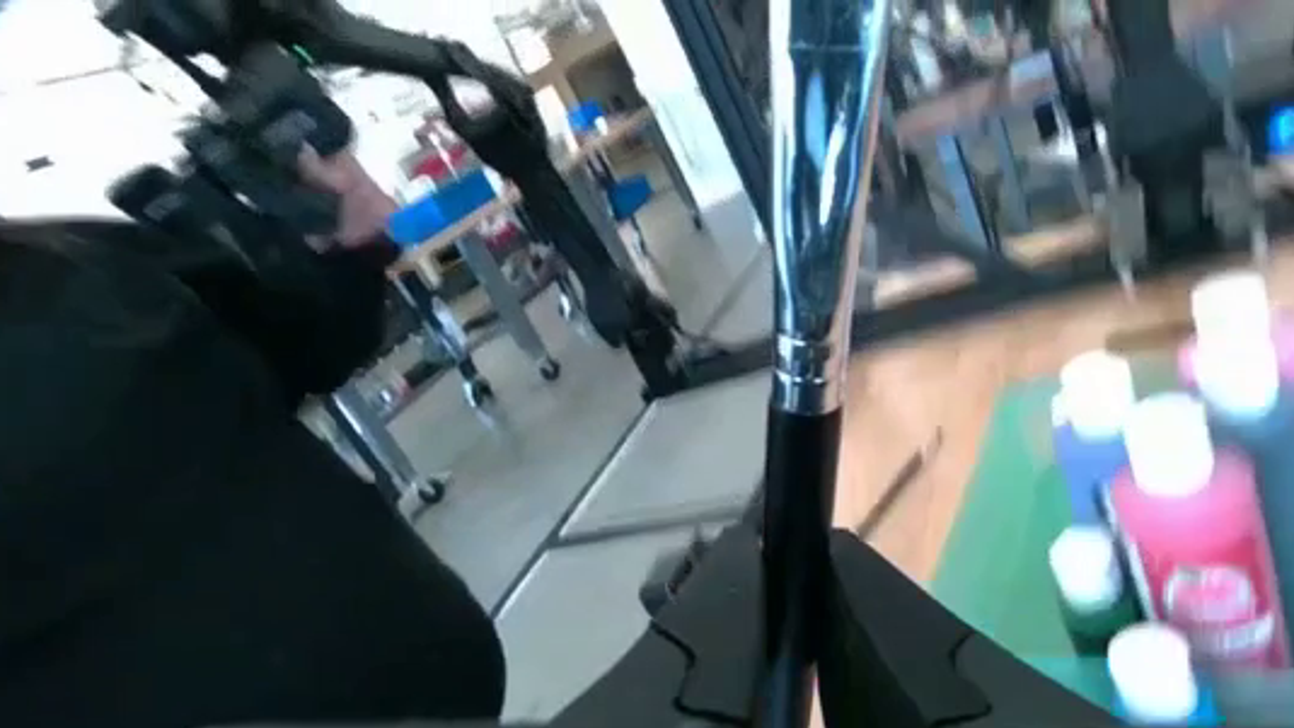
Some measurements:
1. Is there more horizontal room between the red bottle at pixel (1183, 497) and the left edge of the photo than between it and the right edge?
yes
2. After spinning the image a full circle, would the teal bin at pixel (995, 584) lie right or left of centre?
right
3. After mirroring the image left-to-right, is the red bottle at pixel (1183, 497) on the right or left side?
left
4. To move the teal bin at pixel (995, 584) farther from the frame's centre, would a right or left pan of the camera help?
left
